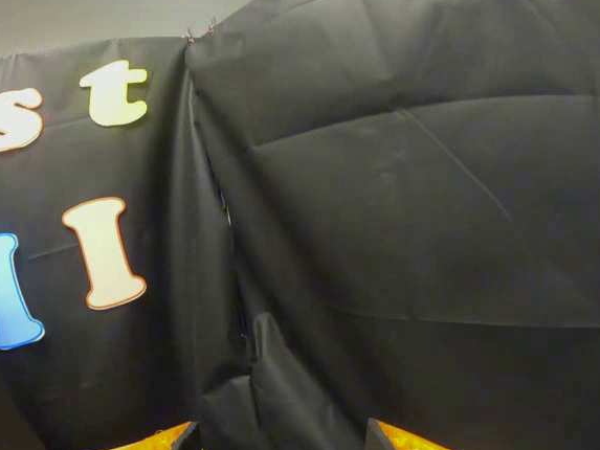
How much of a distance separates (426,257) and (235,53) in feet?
2.423

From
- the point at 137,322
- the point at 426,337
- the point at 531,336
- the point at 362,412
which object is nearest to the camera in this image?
the point at 531,336

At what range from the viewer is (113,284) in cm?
72.9

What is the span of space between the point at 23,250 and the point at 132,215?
0.307m

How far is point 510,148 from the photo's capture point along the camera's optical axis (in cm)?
38.9

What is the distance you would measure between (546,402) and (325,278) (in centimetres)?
46.3

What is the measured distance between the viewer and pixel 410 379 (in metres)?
0.486

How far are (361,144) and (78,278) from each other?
2.344 feet

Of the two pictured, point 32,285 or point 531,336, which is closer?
point 531,336

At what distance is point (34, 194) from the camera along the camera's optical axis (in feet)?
2.068

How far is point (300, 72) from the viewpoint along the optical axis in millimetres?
631

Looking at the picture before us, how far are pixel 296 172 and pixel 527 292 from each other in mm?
461

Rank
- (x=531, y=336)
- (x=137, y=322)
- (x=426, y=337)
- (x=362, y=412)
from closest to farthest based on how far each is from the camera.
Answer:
1. (x=531, y=336)
2. (x=426, y=337)
3. (x=362, y=412)
4. (x=137, y=322)

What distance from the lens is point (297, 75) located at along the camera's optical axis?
0.635m

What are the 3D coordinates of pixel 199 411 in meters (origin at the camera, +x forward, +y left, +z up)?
(0.765, 0.284, -0.586)

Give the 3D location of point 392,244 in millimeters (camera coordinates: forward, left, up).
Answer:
(513, -146, -31)

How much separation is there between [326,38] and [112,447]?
48.91 inches

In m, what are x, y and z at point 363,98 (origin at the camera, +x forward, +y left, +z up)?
(0.543, -0.112, 0.256)

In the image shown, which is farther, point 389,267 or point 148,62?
point 148,62

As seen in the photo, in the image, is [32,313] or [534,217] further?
[32,313]

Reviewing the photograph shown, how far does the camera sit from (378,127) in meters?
0.527

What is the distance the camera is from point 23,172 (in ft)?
2.019

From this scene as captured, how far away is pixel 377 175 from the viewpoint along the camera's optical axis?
53.0cm
